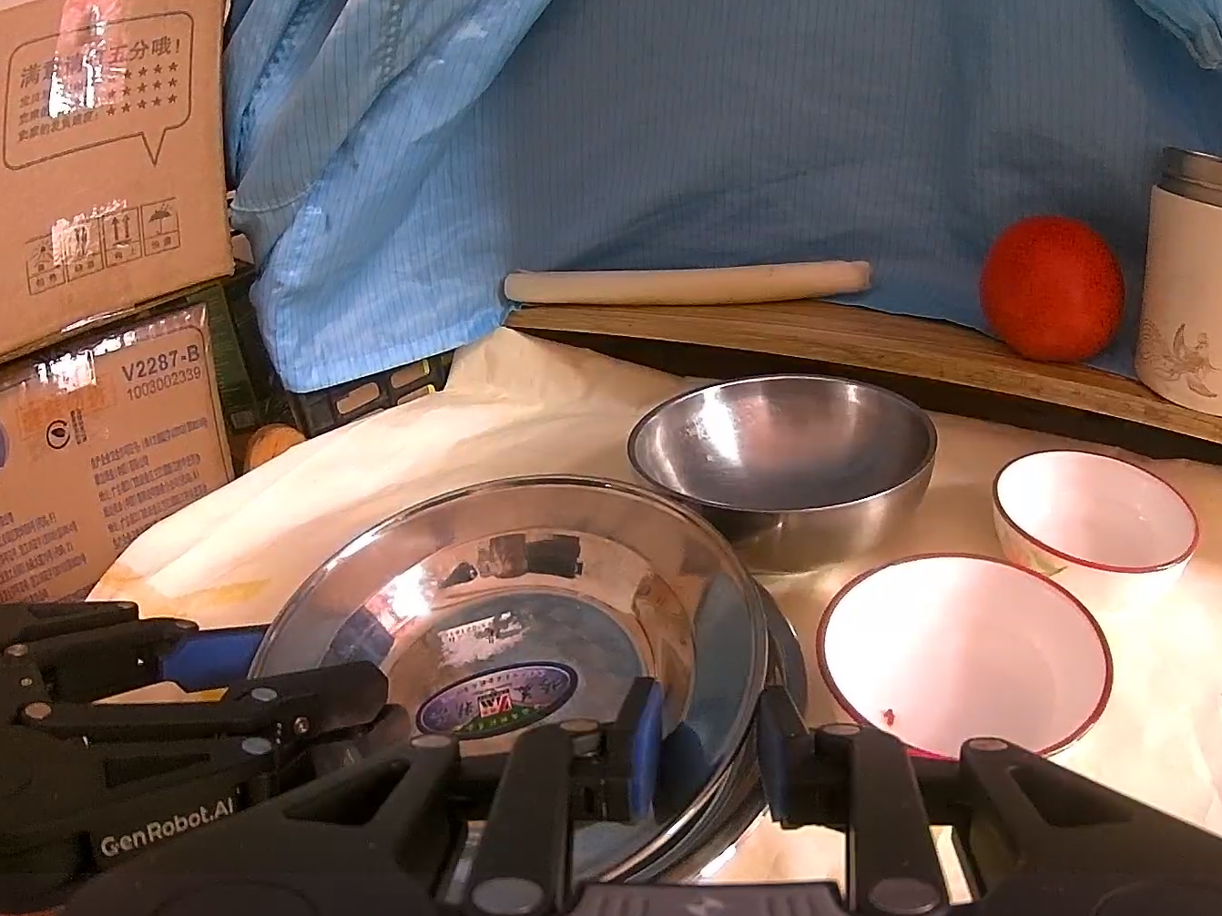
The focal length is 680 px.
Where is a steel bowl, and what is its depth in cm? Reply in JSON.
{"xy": [786, 452], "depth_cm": 30.1}
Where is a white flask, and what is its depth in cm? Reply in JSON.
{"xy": [1214, 283], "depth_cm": 20.1}
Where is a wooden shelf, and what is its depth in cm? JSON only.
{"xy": [881, 342], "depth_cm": 31.3}
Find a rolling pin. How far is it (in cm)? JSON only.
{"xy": [686, 283], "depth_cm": 37.2}
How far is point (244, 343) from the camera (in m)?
0.341
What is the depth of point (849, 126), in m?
0.322
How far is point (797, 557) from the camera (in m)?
0.243
